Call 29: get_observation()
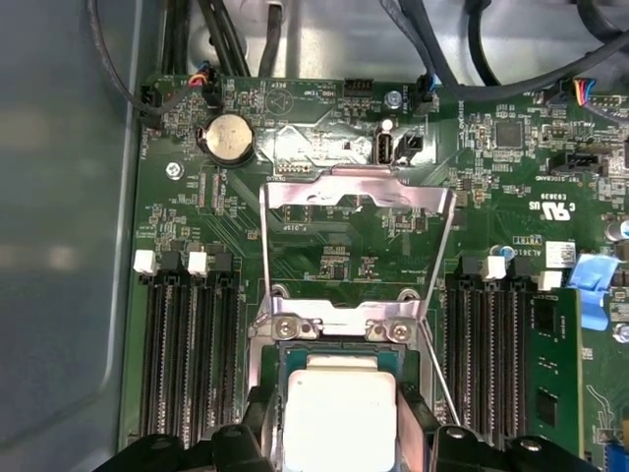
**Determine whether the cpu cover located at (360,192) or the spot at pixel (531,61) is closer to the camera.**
the cpu cover located at (360,192)

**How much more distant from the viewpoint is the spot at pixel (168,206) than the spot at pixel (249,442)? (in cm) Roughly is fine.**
7 cm

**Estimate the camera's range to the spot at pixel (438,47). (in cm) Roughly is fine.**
14 cm

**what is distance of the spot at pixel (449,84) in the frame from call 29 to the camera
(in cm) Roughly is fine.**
15 cm

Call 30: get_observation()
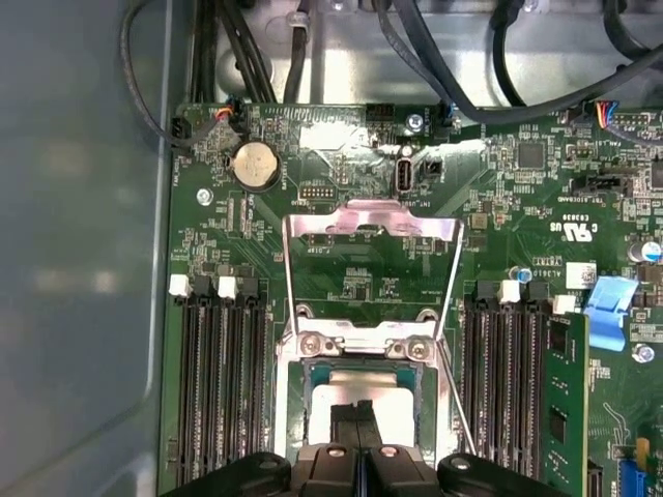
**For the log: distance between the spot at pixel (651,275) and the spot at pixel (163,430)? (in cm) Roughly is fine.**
22 cm

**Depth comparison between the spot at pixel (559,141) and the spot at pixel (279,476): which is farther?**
the spot at pixel (559,141)

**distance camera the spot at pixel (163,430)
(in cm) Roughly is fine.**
18 cm

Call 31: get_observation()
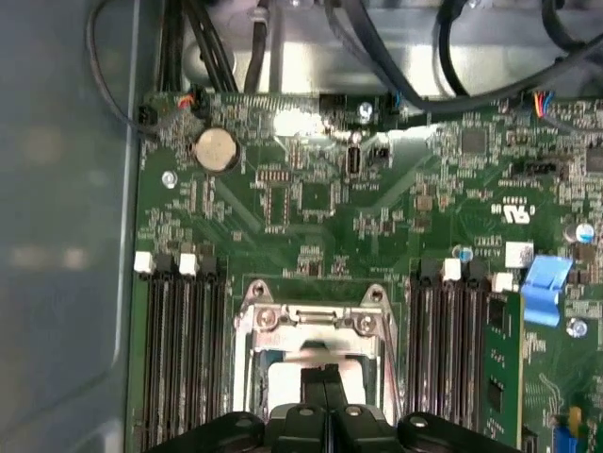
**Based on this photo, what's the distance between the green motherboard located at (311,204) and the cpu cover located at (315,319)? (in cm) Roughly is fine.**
5 cm

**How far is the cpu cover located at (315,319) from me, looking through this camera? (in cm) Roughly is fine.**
17 cm

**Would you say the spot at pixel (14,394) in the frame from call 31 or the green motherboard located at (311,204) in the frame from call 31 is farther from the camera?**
the green motherboard located at (311,204) in the frame from call 31

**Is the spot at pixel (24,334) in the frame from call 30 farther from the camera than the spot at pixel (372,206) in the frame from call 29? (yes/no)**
no

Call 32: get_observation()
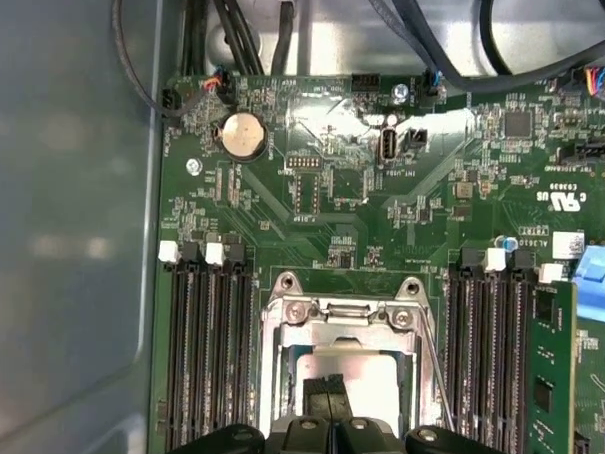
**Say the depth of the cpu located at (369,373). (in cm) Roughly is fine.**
17 cm

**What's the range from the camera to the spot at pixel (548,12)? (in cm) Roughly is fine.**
19 cm

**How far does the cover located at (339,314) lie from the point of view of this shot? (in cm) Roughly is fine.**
17 cm

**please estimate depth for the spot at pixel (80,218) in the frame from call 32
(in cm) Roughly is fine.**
14 cm

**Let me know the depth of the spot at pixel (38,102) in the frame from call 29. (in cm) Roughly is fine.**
11 cm

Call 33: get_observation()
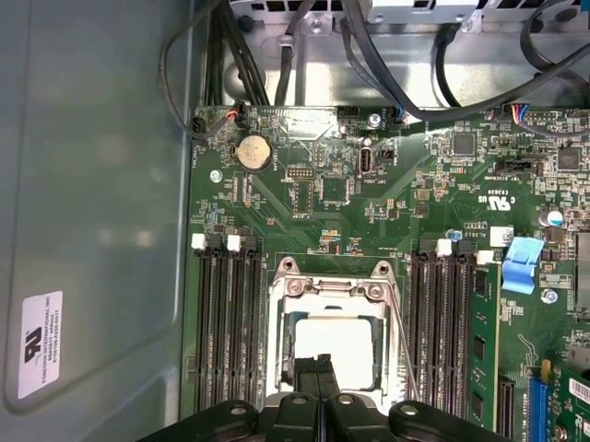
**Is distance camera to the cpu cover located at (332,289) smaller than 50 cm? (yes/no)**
yes

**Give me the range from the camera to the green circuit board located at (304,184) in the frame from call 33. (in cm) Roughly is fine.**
22 cm

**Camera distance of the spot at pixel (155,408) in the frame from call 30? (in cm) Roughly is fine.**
18 cm

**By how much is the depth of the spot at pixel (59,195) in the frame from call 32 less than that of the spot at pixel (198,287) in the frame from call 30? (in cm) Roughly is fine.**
4 cm

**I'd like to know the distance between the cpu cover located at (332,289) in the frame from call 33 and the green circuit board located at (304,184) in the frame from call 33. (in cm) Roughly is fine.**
6 cm

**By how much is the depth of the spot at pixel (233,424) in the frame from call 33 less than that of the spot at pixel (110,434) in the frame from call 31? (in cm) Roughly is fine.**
8 cm

